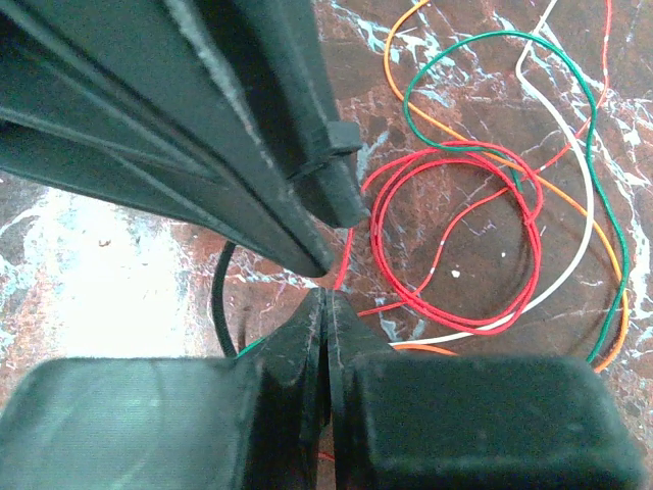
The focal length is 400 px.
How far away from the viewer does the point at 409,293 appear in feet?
0.520

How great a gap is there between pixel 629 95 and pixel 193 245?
228 mm

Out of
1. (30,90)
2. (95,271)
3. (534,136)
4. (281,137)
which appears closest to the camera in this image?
(30,90)

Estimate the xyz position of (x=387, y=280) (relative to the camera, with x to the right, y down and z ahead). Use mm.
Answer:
(25, 14, 171)

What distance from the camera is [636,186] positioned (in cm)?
19.3

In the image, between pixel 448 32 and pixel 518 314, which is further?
pixel 448 32

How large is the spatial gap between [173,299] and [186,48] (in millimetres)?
125

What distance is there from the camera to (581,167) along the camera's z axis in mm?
192

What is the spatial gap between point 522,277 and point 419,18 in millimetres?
137

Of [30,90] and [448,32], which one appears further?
[448,32]

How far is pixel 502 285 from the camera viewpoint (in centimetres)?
17.6

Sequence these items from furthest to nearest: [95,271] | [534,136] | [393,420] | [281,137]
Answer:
[534,136] > [95,271] > [281,137] > [393,420]

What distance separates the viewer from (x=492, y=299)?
0.174 meters

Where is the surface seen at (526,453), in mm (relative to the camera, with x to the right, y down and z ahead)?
(16, 16, 31)

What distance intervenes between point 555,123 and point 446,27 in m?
0.073

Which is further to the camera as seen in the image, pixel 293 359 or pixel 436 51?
pixel 436 51

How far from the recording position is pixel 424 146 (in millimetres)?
186

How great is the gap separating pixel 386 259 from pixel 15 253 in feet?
0.495

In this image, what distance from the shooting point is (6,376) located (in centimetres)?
14.9

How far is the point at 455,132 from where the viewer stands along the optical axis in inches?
7.34

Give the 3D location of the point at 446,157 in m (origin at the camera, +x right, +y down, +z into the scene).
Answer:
(0.055, -0.042, 0.186)

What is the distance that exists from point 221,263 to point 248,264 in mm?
11

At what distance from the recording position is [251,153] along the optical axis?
0.223 feet
